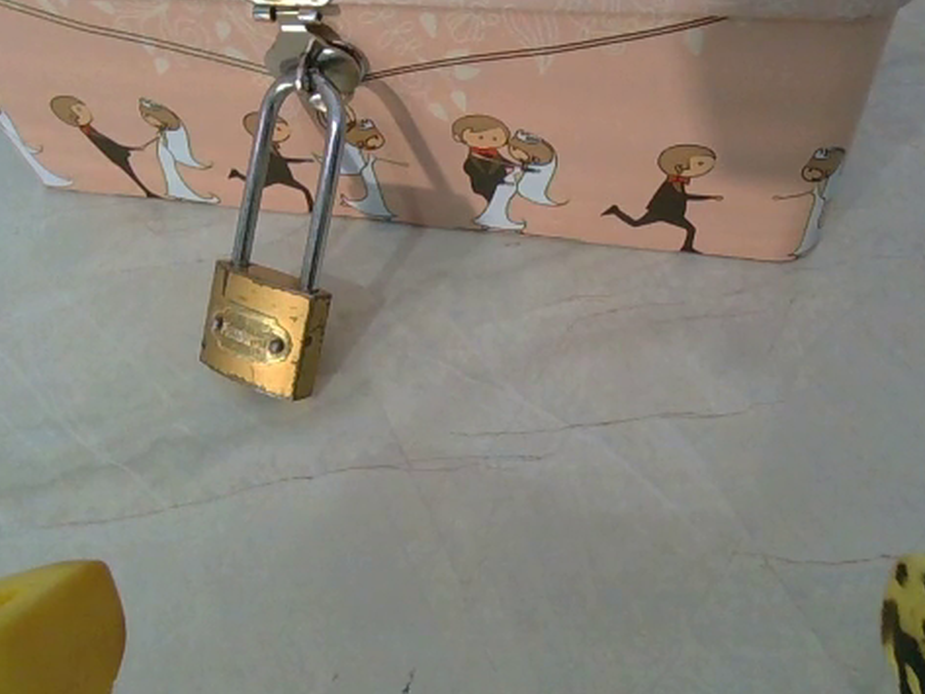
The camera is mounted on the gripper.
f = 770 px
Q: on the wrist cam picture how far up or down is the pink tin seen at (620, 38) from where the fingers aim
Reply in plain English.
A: Nudge it 0.054 m up.
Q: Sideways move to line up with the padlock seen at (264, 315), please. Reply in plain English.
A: Around 0.053 m to the left.
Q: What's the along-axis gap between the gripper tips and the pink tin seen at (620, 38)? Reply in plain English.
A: 0.093 m.
